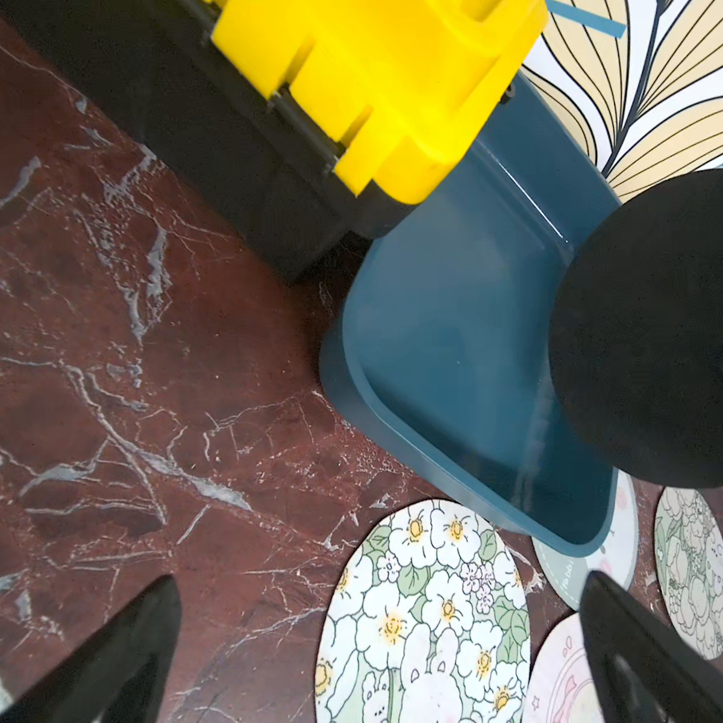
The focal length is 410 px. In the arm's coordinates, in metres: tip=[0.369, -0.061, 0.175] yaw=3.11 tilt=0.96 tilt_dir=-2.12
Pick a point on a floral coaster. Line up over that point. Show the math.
Floral coaster: at (423, 654)
Where the gripper would land: (212, 541)
Offset right in the image ~ 0.141 m
Offset up in the image ~ -0.071 m
Image right, in the arm's axes = (cos(yaw), sin(yaw)) = (cos(3.11), sin(3.11)) = (-1.000, 0.032)
Image up, in the arm's axes = (-sin(yaw), cos(yaw)) = (-0.032, -1.000)
Move = offset right * image right + offset up * image up = 0.141 * (-1.000, 0.032) + (-0.071) * (-0.032, -1.000) = (-0.139, 0.076) m
New position = tip + move = (0.369, -0.061) + (-0.139, 0.076) = (0.230, 0.015) m
Distance to move = sqrt((-0.139)**2 + 0.076**2) = 0.158 m
Lined up before moving (within 0.02 m)? 0.158 >= 0.02, so no
